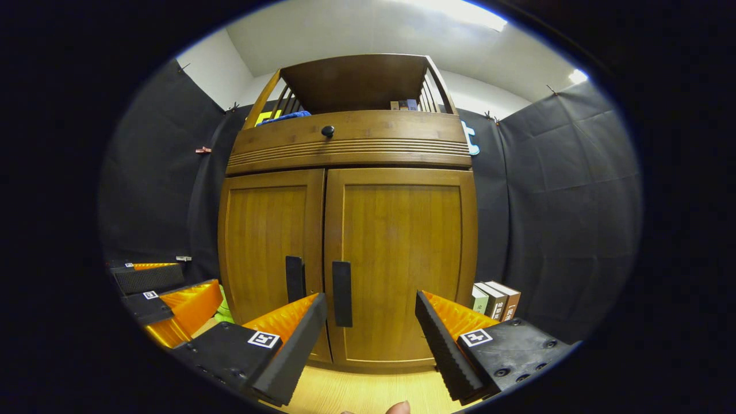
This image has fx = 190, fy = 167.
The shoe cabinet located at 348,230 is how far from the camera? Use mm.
I'd estimate 325 millimetres.
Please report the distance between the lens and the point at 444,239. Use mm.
About 306 millimetres.
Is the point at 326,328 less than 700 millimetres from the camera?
Yes.
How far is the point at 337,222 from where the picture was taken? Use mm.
Around 327 millimetres.
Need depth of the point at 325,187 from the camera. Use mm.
Approximately 347 millimetres.
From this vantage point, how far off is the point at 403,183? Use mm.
About 324 millimetres from the camera.
